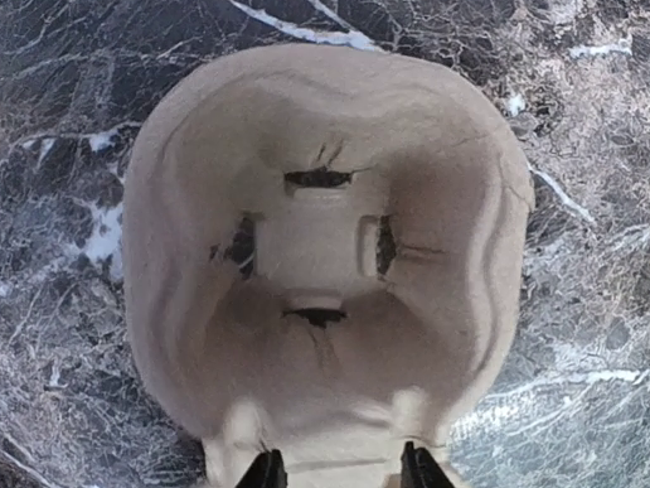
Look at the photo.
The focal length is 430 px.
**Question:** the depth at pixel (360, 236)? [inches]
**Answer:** 5.7

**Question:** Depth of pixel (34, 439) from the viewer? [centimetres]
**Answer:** 14.4

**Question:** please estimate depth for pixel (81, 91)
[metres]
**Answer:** 0.134

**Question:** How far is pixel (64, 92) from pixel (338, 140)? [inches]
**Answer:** 4.1

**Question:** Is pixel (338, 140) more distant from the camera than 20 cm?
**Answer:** No

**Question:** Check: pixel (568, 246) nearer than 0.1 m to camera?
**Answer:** No

